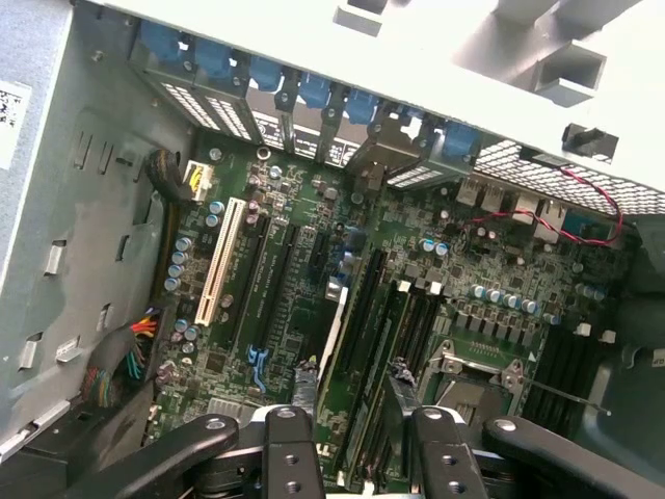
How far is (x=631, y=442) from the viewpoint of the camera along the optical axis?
0.877 feet

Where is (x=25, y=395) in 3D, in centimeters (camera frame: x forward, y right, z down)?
(16.4, -12.4, 5.7)

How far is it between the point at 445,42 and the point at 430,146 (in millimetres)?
167

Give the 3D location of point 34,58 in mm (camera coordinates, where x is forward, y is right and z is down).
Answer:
(128, -94, -62)

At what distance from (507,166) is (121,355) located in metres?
0.233

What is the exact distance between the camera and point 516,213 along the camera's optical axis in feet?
0.860

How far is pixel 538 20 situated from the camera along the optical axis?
0.982 ft

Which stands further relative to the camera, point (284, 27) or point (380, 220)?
point (380, 220)

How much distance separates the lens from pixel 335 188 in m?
0.282

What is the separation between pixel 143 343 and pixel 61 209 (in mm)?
126

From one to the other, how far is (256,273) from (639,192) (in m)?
0.222

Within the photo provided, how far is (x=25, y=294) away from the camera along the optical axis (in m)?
0.145

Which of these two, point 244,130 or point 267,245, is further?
point 267,245

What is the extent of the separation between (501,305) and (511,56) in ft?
0.603

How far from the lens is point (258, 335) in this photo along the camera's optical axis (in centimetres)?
27.9

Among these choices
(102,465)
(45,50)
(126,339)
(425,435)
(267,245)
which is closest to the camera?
(425,435)

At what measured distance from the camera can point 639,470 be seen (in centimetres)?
25.6

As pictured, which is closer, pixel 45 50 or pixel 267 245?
pixel 45 50

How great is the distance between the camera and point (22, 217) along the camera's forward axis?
13.3cm

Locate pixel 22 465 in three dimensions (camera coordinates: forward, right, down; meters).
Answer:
(0.157, -0.120, 0.082)

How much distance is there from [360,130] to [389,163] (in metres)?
0.027

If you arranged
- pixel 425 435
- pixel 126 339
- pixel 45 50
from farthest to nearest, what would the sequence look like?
1. pixel 126 339
2. pixel 45 50
3. pixel 425 435

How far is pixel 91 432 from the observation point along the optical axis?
0.187 meters
